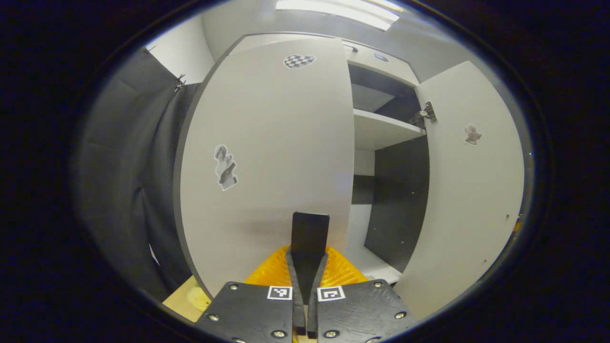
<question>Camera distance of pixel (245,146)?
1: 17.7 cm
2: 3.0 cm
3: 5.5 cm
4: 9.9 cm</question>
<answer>1</answer>
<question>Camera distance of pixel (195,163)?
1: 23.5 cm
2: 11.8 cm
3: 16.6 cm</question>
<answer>3</answer>
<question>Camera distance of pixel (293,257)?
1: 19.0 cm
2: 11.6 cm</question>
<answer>2</answer>
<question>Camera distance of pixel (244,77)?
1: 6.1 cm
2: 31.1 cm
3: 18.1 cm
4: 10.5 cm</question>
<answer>3</answer>
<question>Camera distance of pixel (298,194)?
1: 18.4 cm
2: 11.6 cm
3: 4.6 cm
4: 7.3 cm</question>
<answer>1</answer>
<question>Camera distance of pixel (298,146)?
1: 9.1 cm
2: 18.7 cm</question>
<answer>2</answer>
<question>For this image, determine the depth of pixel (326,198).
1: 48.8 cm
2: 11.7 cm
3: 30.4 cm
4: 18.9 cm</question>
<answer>4</answer>
